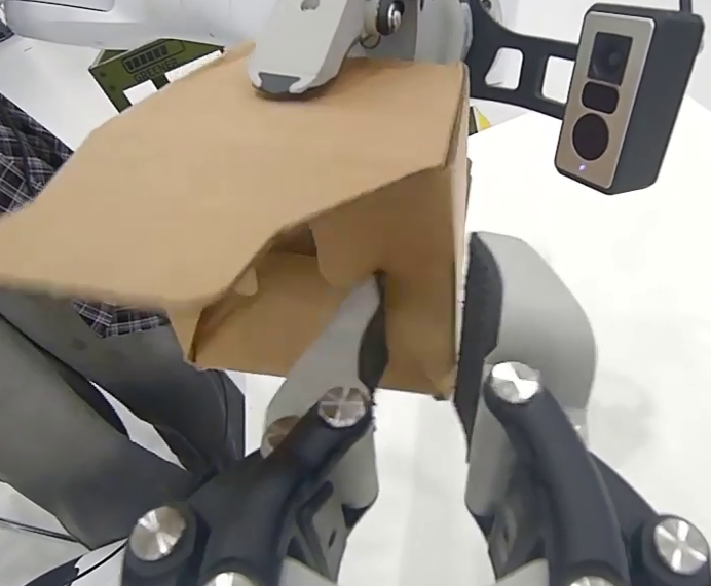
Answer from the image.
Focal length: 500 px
> Say the depth of the spot at [345, 492].
(A) 170 mm
(B) 42 mm
(C) 84 mm
(D) 341 mm
(C) 84 mm
> Please determine how far apart the spot at [556, 212] and the spot at [344, 270] are.
(A) 437 mm
(B) 280 mm
(A) 437 mm
> How far from the camera would you say the spot at [344, 270] is?
(A) 749 mm
(B) 420 mm
(C) 236 mm
(D) 132 mm
(D) 132 mm
> From this vantage point, how far off is the spot at [420, 207]?
(A) 184 mm
(B) 114 mm
(B) 114 mm
> Depth-wise, the spot at [658, 528] or the spot at [556, 212]: which comes first?
(A) the spot at [556, 212]
(B) the spot at [658, 528]
(B) the spot at [658, 528]
> distance camera the spot at [480, 558]
(A) 334 mm
(B) 573 mm
(C) 982 mm
(A) 334 mm
> What is the distance between the camera and the spot at [276, 461]?
(A) 52 mm
(B) 80 mm
(B) 80 mm
